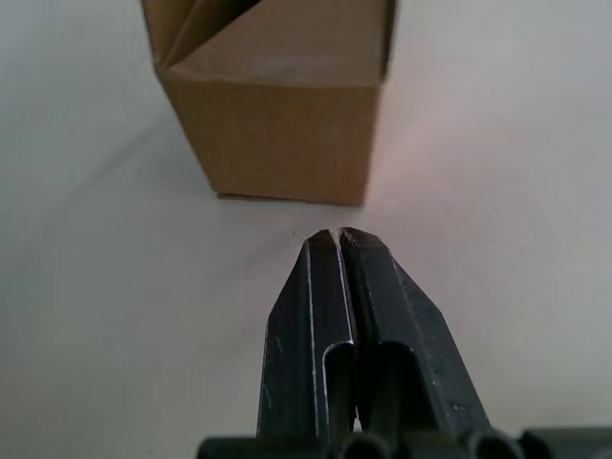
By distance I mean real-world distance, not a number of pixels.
**Question:** What's the straight distance from pixel column 329, row 213 over to pixel column 322, row 209? Tell me briefly.
**Answer:** The distance is about 0.3 cm.

**Question:** How far is pixel column 329, row 213 from where the picture was taken? Tell me briefly.
**Answer:** The depth is 15.8 cm.

**Question:** Is pixel column 250, row 141 nearer to the camera than pixel column 420, row 299, or the other way round? Tell me briefly.
**Answer:** The closer one is pixel column 420, row 299.

**Question:** depth from camera for pixel column 283, row 205
Tell me briefly.
**Answer:** It's roughly 16.3 cm from the lens.

**Question:** Range to pixel column 372, row 335? Tell me briefly.
**Answer:** Maybe 6.0 cm.

**Question:** Range to pixel column 220, row 126? Tell me briefly.
**Answer:** The depth is 12.8 cm.

